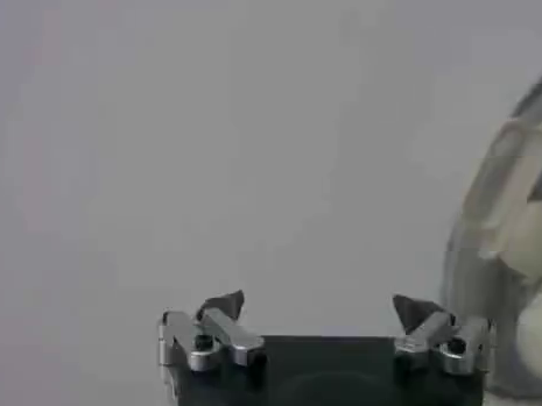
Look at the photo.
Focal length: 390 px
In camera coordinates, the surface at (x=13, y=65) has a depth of 61.8 centimeters.
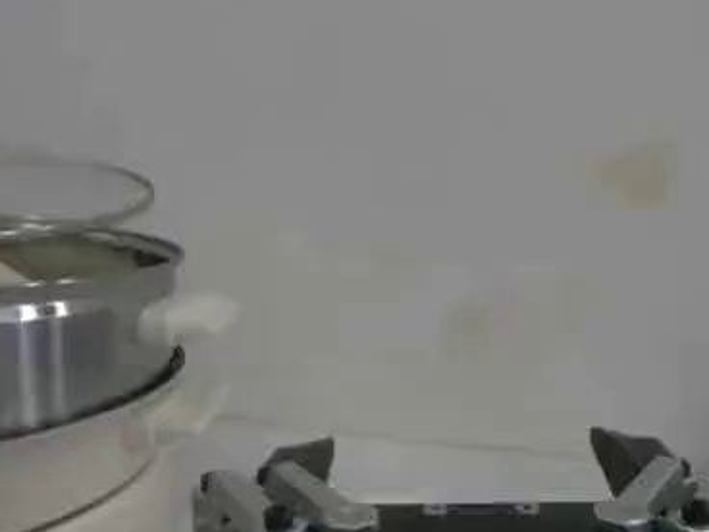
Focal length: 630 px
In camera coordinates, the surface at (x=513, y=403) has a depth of 66.2 centimeters.
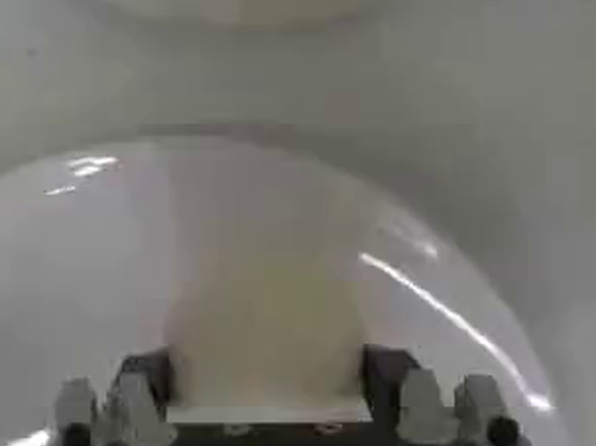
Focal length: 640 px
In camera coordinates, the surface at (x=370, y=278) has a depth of 25.2 centimeters.
